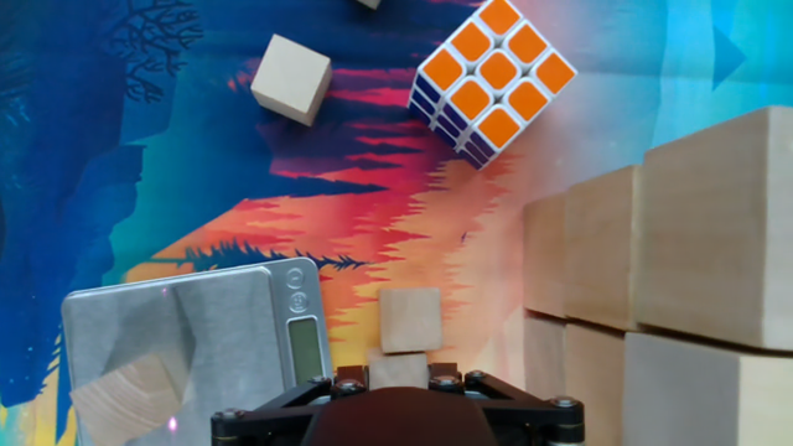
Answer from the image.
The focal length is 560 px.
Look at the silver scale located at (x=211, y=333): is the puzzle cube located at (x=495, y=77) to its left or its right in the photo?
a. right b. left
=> a
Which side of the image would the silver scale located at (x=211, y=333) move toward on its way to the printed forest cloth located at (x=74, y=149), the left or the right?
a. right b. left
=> b
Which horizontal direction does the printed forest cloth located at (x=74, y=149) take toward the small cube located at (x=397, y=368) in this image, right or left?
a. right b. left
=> a
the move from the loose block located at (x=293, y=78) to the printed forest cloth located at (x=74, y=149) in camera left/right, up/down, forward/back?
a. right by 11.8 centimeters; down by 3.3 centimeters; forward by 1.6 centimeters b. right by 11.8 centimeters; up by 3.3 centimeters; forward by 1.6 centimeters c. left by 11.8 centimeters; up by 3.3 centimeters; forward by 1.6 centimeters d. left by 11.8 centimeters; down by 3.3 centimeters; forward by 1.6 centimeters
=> d
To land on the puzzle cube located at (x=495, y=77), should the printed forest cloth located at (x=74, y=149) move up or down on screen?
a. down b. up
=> b
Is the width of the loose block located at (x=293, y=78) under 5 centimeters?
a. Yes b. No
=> a
